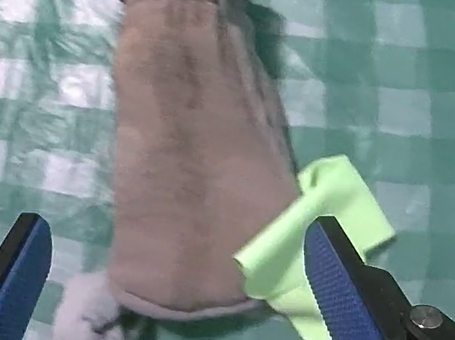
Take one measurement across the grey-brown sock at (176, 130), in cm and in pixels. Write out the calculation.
True span: about 8.9 cm
Endpoints: (116, 130), (282, 130)
Apparent span = 282 - 116 = 166 px
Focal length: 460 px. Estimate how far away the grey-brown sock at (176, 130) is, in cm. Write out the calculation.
Distance from the camera = focal length * true span / apparent span = 460 * 8.9 / 166 = 24.7 cm
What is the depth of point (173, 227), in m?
0.224
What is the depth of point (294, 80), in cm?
27.7
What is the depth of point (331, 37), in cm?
27.9
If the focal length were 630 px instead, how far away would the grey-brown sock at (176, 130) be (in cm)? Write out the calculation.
Distance from the camera = focal length * true span / apparent span = 630 * 8.9 / 166 = 33.8 cm
